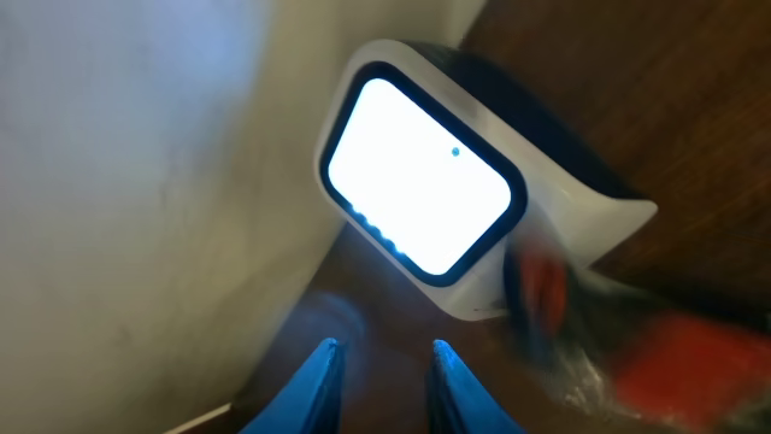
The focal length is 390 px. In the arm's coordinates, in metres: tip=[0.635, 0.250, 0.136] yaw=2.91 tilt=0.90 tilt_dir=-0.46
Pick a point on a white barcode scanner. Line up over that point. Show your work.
White barcode scanner: pixel (451, 160)
Spot straight below the gripper: (561, 273)
Offset right in the picture ≈ -0.037 m
Offset up in the picture ≈ 0.041 m
Picture right, in the arm's axes = (cos(yaw), sin(yaw)) = (cos(2.91), sin(2.91)) = (-0.973, 0.230)
Picture up, in the arm's axes = (-sin(yaw), cos(yaw)) = (-0.230, -0.973)
Move = offset right * picture right + offset up * picture up = -0.037 * (-0.973, 0.230) + 0.041 * (-0.230, -0.973) = (0.027, -0.048) m
Goal = tip + move = (0.635, 0.250) + (0.027, -0.048) = (0.662, 0.202) m
Distance to move = sqrt(0.027^2 + (-0.048)^2) = 0.055 m
Lined up before the move (within 0.02 m)? 0.055 >= 0.02, so no
